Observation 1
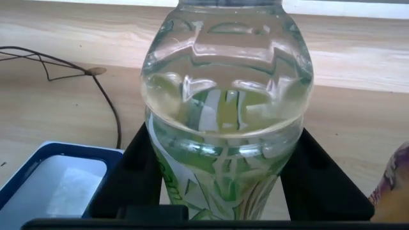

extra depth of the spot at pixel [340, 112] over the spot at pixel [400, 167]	255 mm
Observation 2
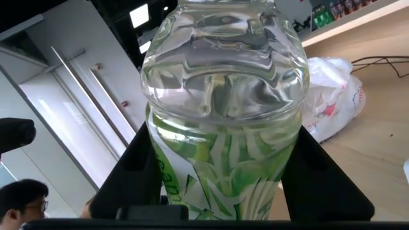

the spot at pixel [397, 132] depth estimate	373 mm
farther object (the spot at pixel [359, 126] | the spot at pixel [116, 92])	The spot at pixel [116, 92]
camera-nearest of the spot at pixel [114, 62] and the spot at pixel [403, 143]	The spot at pixel [403, 143]
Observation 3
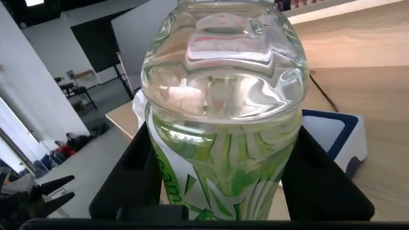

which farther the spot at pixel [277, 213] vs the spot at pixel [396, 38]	The spot at pixel [396, 38]
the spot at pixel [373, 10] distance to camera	457 mm
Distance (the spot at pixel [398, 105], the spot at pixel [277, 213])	301 mm
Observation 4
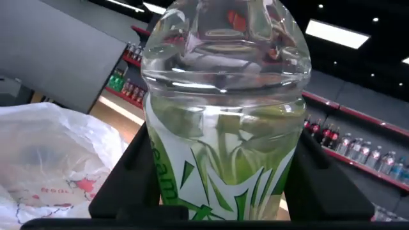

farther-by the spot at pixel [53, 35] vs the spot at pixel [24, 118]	297 mm
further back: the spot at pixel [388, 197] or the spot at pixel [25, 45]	The spot at pixel [388, 197]
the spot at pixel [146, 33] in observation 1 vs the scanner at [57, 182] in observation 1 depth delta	288 mm
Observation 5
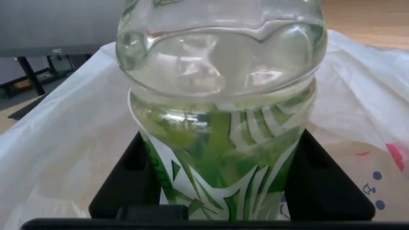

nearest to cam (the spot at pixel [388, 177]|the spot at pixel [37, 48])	The spot at pixel [388, 177]
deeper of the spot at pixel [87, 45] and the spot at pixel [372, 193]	The spot at pixel [87, 45]
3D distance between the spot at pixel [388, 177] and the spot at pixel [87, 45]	459 mm
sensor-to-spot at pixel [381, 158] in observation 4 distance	1614 mm
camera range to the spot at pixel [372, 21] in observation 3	469 mm
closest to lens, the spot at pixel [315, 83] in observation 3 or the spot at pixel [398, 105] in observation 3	The spot at pixel [398, 105] in observation 3
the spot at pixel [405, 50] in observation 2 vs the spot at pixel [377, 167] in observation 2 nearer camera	The spot at pixel [377, 167] in observation 2
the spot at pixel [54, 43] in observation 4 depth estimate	731 mm
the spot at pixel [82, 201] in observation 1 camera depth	162 mm
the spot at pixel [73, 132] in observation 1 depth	325 mm
